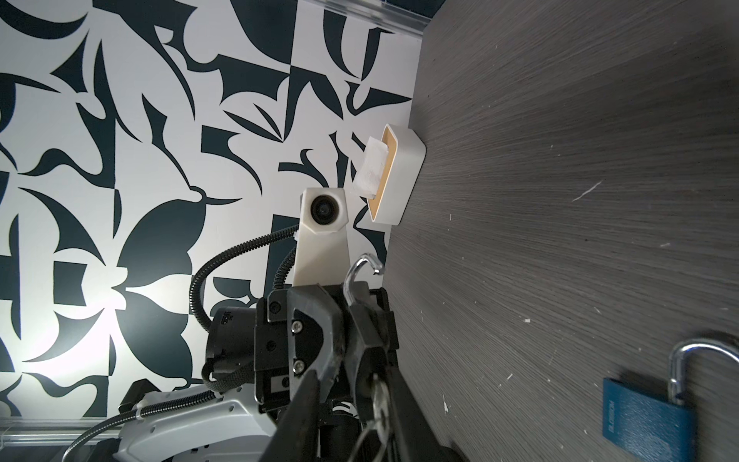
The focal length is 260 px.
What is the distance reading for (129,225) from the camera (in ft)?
1.911

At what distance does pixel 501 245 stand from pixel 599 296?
0.336 feet

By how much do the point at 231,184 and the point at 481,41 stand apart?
551mm

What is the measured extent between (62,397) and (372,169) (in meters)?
0.884

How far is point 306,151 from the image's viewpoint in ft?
2.096

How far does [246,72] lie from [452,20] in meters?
0.436

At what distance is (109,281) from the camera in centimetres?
59.1

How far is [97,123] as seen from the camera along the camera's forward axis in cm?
54.3

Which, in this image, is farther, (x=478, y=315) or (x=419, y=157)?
(x=419, y=157)

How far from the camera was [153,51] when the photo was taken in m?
0.545

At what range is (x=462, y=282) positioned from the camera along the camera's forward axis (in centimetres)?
34.4

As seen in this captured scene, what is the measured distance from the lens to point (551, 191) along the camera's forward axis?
23.7 centimetres

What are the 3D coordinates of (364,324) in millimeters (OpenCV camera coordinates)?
(5, 34, 104)

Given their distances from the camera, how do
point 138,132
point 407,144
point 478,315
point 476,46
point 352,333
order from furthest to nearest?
point 138,132
point 407,144
point 476,46
point 478,315
point 352,333

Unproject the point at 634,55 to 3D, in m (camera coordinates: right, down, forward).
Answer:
(0.205, -0.122, 0.188)

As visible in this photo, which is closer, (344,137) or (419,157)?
(419,157)

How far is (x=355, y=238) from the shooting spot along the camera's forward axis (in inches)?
27.44
